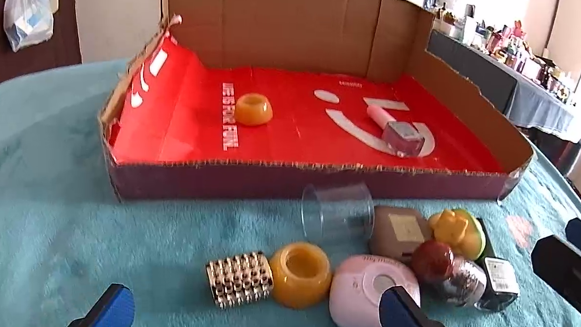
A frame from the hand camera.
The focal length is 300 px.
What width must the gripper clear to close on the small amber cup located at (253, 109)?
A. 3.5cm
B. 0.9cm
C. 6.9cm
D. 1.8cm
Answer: A
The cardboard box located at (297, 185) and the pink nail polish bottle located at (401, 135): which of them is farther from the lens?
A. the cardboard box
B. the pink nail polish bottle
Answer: B
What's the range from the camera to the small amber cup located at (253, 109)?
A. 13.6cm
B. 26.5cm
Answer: B
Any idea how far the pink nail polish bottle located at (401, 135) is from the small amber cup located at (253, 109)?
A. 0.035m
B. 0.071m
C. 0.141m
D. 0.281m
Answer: C
